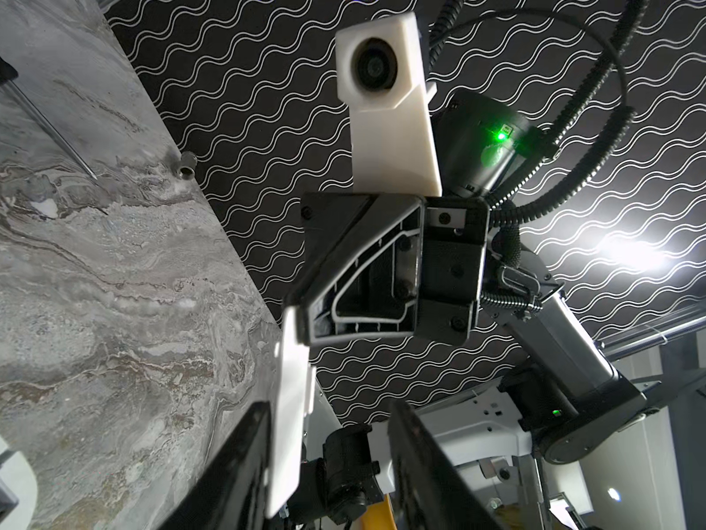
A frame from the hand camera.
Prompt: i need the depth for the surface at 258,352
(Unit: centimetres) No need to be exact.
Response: 53 centimeters

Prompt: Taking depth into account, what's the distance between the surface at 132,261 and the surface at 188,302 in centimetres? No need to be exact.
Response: 9 centimeters

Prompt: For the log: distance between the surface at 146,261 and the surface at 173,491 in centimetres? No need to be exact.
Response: 23 centimeters

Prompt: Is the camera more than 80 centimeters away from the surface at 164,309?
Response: no

